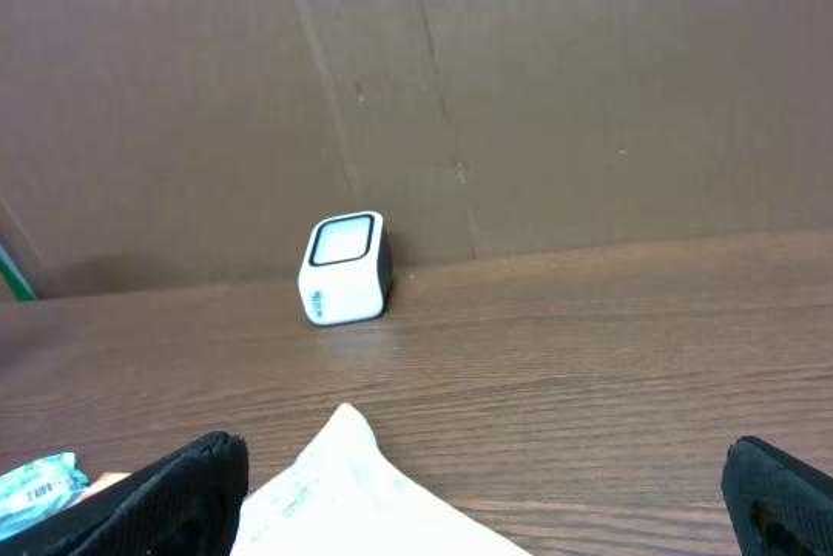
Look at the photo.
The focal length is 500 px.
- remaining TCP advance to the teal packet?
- approximately 19.1 cm
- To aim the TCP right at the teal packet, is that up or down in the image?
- down
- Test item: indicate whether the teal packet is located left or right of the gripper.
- left
